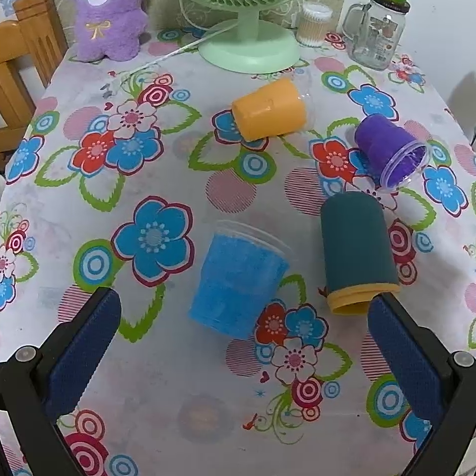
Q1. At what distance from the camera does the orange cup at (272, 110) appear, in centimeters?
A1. It's 33 centimeters away.

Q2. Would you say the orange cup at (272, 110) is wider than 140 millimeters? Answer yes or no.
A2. no

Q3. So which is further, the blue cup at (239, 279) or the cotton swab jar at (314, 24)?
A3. The cotton swab jar sits farther back.

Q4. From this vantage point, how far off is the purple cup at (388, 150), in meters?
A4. I'd say 0.31 meters.

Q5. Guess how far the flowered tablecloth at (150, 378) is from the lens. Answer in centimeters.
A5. Somewhere near 23 centimeters.

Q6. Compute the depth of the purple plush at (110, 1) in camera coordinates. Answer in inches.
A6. Estimated at 15 inches.

